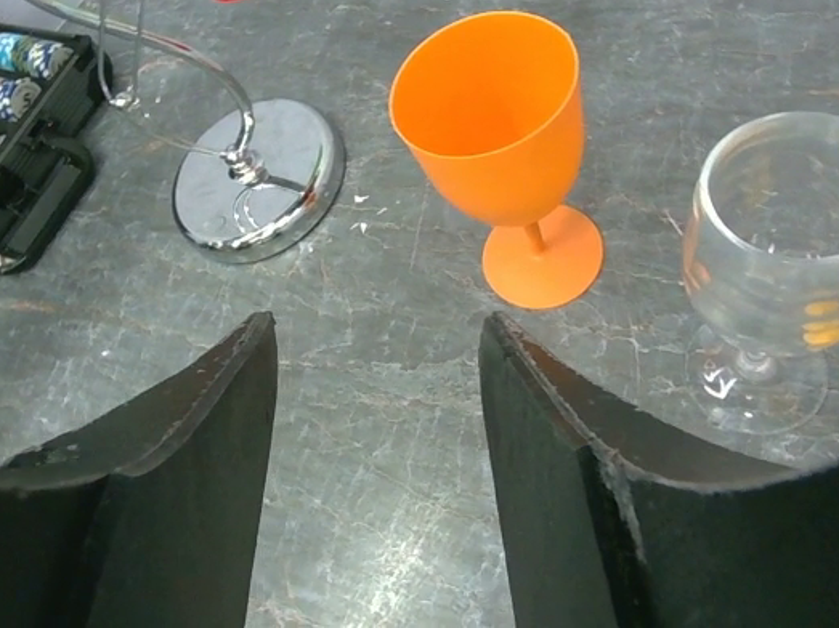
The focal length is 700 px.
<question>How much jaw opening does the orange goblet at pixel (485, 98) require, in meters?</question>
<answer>In reality, the orange goblet at pixel (485, 98) is 0.071 m wide.</answer>
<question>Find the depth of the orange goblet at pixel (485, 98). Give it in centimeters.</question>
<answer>From where the picture was taken, the orange goblet at pixel (485, 98) is about 34.9 cm away.</answer>
